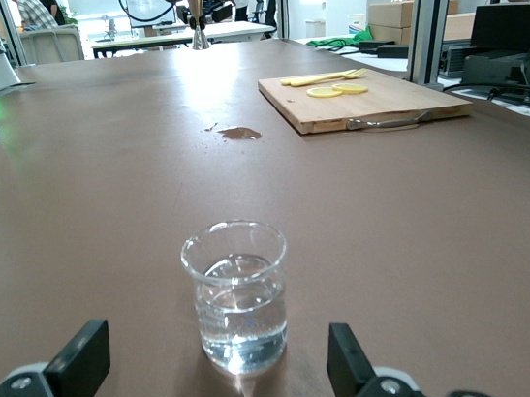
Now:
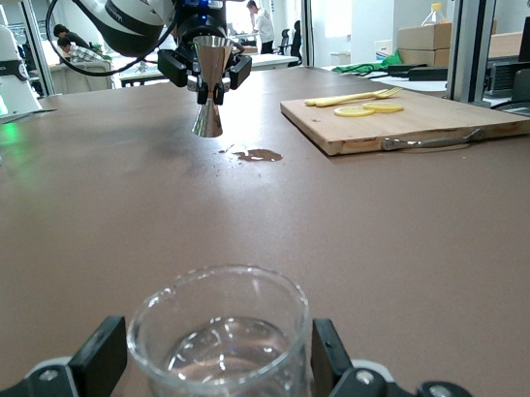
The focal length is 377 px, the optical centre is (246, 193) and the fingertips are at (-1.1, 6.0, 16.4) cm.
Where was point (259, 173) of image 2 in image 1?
[242, 150]
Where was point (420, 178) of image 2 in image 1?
[376, 155]
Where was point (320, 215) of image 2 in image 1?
[294, 186]
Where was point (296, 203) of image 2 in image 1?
[275, 177]
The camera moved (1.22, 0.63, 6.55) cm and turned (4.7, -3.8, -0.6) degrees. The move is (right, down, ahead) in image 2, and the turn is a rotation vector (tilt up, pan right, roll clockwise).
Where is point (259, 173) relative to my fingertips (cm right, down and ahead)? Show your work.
In image 1: (242, 150)
Lens distortion: small
With the camera's turn undone = (242, 150) rotated by (-4.7, 3.8, 0.6) degrees = (267, 181)
Shift in x = 267 − 259 = 8 px, too small to triangulate
Depth by eye ≈ 39.0 cm
Right of the camera = (x − centre x) × depth / focal length = (259 − 246) × 39.0 / 377 = 1.3 cm
Down from the camera = (y − centre y) × depth / focal length = (173 − 193) × 39.0 / 377 = -2.1 cm
Offset = (right, down, depth) − fingertips = (1.3, -2.1, 39.0) − (-1.1, 6.0, 16.4) = (2.4, -8.1, 22.6) cm
Between the fingers? no
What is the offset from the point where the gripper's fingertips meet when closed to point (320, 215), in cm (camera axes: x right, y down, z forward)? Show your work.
In image 1: (294, 186)
Lens distortion: small
With the camera's turn undone = (294, 186) rotated by (-4.7, 3.8, 0.6) degrees = (320, 218)
Shift in y = 218 − 215 = 3 px, too small to triangulate
Depth by eye ≈ 28.5 cm
Right of the camera = (x − centre x) × depth / focal length = (320 − 246) × 28.5 / 377 = 5.6 cm
Down from the camera = (y − centre y) × depth / focal length = (215 − 193) × 28.5 / 377 = 1.7 cm
Offset = (right, down, depth) − fingertips = (5.6, 1.7, 28.5) − (-1.1, 6.0, 16.4) = (6.7, -4.3, 12.1) cm
Between the fingers? no
